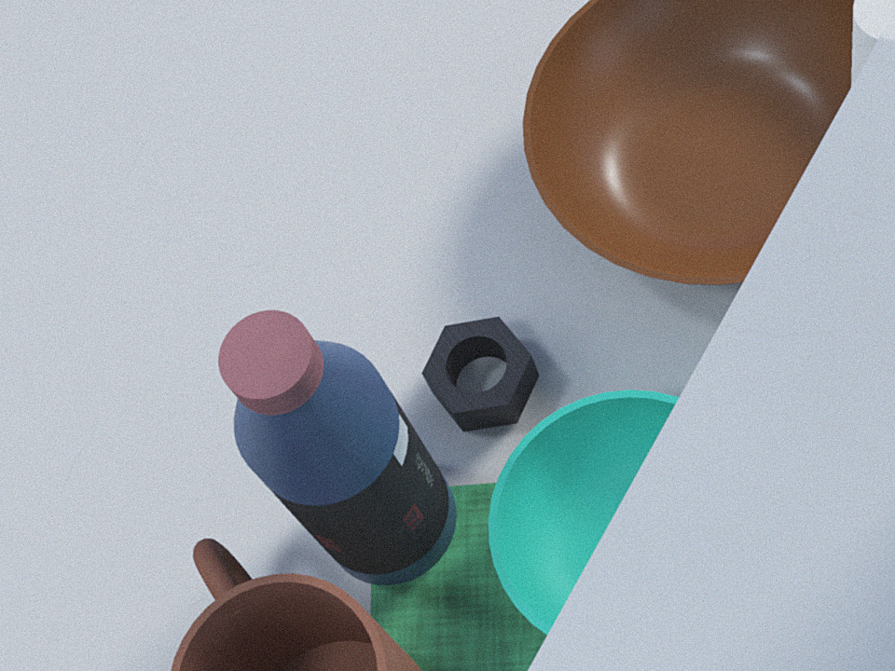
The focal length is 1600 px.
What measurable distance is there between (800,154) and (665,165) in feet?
0.18

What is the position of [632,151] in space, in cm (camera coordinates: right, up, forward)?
(7.8, 7.8, 67.4)

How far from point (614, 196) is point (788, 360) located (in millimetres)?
356

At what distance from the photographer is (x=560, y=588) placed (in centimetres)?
59.6

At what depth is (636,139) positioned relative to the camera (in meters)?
0.68

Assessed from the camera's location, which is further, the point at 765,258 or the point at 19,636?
the point at 19,636

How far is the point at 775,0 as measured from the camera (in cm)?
66.5

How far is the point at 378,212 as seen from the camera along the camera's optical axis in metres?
0.69

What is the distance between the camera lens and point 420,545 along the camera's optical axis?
1.958 feet

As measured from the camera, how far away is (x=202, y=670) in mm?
551

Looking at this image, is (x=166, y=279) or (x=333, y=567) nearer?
(x=333, y=567)

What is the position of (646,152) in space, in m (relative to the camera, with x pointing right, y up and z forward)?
(0.084, 0.077, 0.672)

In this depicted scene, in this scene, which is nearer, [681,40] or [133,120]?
[681,40]

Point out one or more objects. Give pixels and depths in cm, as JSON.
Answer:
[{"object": "bowl", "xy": [683, 126], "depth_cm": 67.4}, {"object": "bottle", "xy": [337, 449], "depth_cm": 51.2}]

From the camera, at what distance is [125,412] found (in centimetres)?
67.7

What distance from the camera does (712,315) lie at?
63.9 cm

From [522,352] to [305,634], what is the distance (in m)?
0.14

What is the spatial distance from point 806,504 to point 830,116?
389 mm
